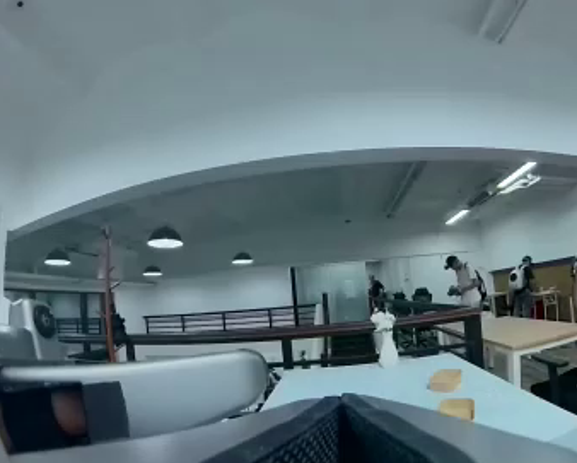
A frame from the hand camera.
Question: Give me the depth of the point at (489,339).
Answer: 1.350 metres.

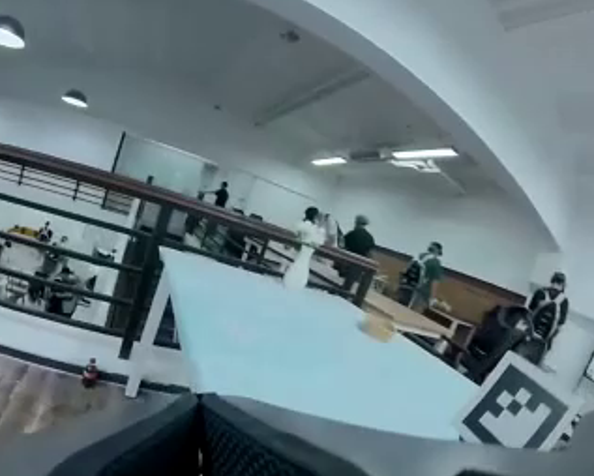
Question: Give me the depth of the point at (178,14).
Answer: 3.213 metres.

